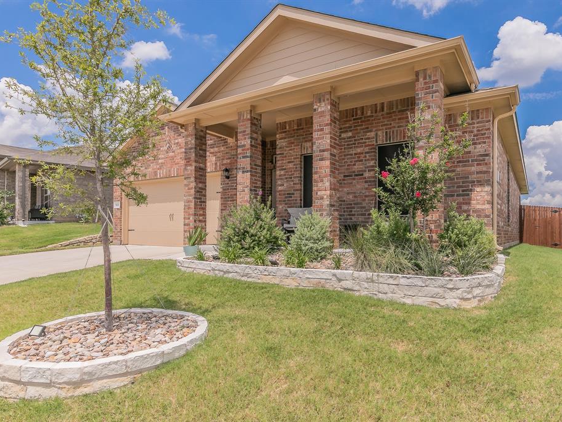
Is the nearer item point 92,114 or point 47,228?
point 92,114

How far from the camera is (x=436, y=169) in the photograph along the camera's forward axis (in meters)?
4.71

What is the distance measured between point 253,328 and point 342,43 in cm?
596

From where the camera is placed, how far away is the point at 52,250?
10915 mm

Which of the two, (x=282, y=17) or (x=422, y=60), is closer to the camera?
(x=422, y=60)

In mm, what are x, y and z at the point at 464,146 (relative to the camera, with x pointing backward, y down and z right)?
(-4855, -961, 2736)

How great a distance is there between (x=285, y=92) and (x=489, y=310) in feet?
17.6

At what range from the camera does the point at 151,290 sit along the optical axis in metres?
5.22

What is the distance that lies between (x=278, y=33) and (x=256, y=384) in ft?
24.4

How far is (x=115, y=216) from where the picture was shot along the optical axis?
12.2m

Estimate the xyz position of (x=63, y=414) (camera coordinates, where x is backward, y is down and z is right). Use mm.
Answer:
(-2473, 1518, -1616)

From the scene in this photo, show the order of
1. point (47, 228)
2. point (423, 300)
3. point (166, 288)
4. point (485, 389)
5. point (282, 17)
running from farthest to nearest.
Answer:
point (47, 228) > point (282, 17) > point (166, 288) > point (423, 300) > point (485, 389)

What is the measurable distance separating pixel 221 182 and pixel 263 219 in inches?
153

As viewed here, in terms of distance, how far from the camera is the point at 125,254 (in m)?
9.06

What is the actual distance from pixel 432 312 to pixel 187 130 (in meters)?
7.15

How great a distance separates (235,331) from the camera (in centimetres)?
360

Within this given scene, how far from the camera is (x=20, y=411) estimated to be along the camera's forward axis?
2.55 m

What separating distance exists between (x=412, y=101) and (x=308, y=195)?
3285 mm

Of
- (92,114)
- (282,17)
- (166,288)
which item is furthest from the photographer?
(282,17)

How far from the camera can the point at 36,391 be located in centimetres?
265

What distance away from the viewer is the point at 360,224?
7.56 meters

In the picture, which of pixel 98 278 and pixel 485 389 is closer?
pixel 485 389

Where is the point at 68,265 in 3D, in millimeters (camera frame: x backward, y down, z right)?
(-7823, 1277, -5011)
